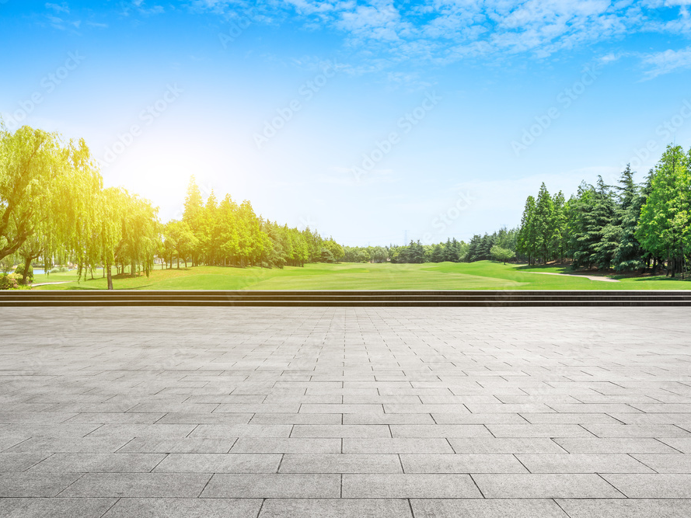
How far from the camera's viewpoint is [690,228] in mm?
32114

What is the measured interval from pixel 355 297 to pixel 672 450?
13724mm

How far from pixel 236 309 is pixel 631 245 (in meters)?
40.0

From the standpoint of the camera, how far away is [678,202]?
1342 inches

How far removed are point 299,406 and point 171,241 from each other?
46470 millimetres

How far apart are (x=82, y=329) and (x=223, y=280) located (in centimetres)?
2677

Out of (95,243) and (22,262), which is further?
(22,262)

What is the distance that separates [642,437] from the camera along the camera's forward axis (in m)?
3.75

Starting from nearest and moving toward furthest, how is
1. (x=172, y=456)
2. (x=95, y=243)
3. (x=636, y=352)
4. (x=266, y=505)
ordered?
1. (x=266, y=505)
2. (x=172, y=456)
3. (x=636, y=352)
4. (x=95, y=243)

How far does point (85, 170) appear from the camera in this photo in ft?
68.9

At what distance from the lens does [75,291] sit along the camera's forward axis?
17.0 m

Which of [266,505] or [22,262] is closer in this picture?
[266,505]

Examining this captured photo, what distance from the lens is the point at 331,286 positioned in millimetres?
29133

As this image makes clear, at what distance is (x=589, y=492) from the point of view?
2817 mm

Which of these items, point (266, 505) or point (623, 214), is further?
point (623, 214)

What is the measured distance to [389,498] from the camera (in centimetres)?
272

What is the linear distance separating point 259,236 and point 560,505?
61.0 meters

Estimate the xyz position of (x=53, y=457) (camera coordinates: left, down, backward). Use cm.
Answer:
(250, 170, -333)

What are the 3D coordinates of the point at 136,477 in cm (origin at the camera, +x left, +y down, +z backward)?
(162, 169, -302)

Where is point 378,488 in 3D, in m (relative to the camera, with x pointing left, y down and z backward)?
(-0.24, 1.68, -2.85)

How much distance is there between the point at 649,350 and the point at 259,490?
26.8ft

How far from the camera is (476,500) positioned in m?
2.71

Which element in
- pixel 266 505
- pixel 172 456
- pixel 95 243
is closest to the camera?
pixel 266 505
